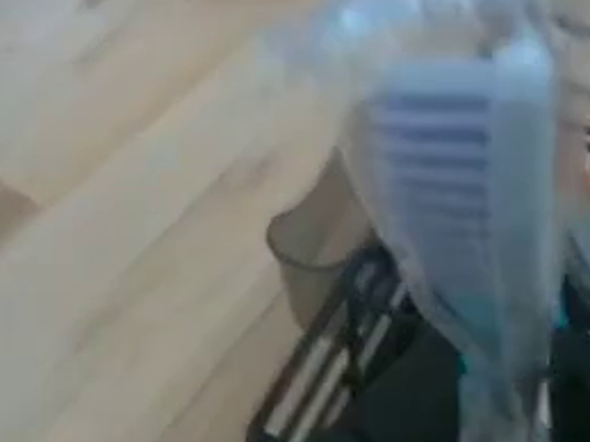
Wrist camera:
[request] For this image, determine the depth of the spot at pixel (529,361).
[reply] Around 10.3 cm.
[request] Need to know the nearer one: the spot at pixel (48,233) or the spot at pixel (146,74).
[reply] The spot at pixel (48,233) sits closer.
[request] Which has the larger depth value, the spot at pixel (279,162) or the spot at pixel (78,349)?
[reply] I'd go with the spot at pixel (279,162).
[request] How far is the spot at pixel (156,324) from where the picture was taken?
[reply] Somewhere near 27.5 cm.
[request] What's the depth of the spot at pixel (402,117) in this frame?
[reply] Close to 9.0 cm.
[request] how far is the spot at pixel (156,324) from the spot at pixel (402,117) in real life
[reply] That's roughly 20.1 cm.
[request] Please estimate how far the spot at pixel (529,361) lies from the spot at pixel (146,74).
[reply] That's roughly 28.4 cm.
